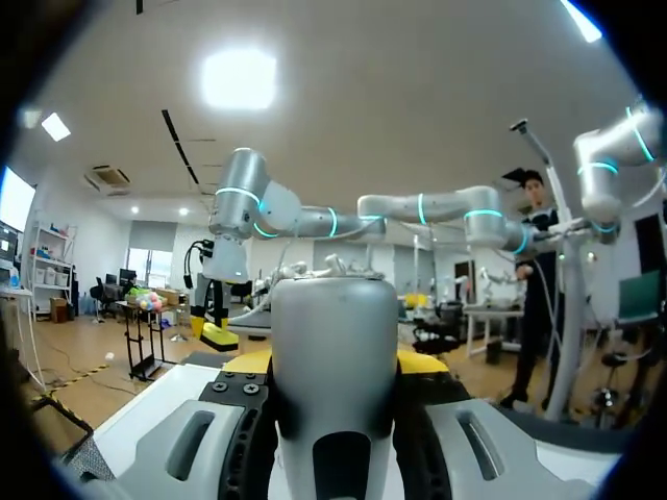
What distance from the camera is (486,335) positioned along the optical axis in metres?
2.935

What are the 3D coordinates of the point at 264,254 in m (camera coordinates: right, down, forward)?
(-1.649, -0.067, 4.697)

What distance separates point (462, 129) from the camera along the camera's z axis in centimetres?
181.6

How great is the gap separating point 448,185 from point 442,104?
172.2cm

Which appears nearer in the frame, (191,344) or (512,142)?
(512,142)

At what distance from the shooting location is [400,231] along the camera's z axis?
491.0 centimetres

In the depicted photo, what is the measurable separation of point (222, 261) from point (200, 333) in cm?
15.1

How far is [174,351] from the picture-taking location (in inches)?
89.77

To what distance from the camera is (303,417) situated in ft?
0.216

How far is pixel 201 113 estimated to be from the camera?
60.64 inches

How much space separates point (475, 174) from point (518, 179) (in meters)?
0.816

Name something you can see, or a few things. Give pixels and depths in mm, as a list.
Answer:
- probe (335, 343): 68 mm

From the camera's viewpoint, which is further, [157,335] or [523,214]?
[523,214]

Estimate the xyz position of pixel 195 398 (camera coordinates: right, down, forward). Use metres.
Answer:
(-0.274, 0.269, 0.290)

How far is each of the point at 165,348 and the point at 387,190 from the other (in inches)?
166.91

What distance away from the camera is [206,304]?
36.7cm

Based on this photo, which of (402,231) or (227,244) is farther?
(402,231)

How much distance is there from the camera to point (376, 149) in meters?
2.393
